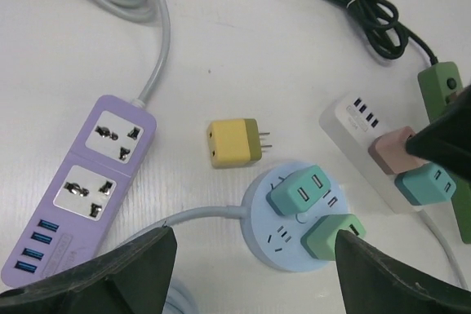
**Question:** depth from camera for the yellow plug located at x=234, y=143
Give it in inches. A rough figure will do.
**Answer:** Close to 12in.

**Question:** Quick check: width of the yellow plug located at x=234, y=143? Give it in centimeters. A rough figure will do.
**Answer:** It's about 5cm across.

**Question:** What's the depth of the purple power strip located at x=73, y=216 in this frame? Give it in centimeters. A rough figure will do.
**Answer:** Roughly 24cm.

